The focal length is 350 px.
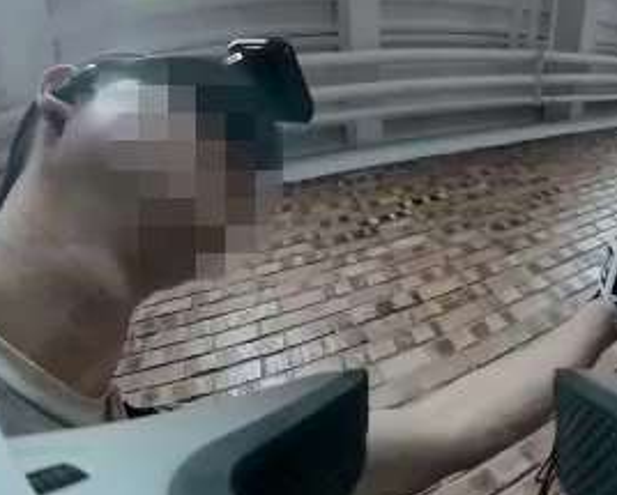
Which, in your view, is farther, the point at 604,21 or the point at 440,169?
the point at 604,21

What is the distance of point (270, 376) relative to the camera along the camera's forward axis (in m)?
0.800

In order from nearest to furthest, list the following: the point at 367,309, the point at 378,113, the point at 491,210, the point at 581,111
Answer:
the point at 367,309 → the point at 491,210 → the point at 378,113 → the point at 581,111

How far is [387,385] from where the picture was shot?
2.319ft

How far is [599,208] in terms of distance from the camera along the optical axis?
0.992m

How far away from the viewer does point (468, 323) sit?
774mm

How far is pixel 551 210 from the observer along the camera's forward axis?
105.1 centimetres

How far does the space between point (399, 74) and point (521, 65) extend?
0.766 meters

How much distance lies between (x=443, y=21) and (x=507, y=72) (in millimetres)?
514

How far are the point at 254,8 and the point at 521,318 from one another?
187.1 cm

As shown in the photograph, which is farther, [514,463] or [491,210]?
[491,210]

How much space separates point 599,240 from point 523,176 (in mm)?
553

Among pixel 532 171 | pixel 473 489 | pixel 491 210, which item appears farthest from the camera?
pixel 532 171

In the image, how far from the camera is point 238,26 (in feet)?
5.532

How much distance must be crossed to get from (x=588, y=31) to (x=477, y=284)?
2.231 meters

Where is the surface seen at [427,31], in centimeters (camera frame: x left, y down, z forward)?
(-62.1, -129.7, 175.5)

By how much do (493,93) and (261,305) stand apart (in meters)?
1.676

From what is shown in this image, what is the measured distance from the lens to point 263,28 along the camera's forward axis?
1.702 m

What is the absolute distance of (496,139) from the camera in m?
1.729

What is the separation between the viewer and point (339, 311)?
2.997 ft

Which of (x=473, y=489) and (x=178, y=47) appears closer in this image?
(x=473, y=489)

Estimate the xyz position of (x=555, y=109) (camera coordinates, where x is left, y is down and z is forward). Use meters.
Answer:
(-1.761, -1.032, 1.973)

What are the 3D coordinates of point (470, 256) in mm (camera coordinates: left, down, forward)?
(-478, 36, 968)
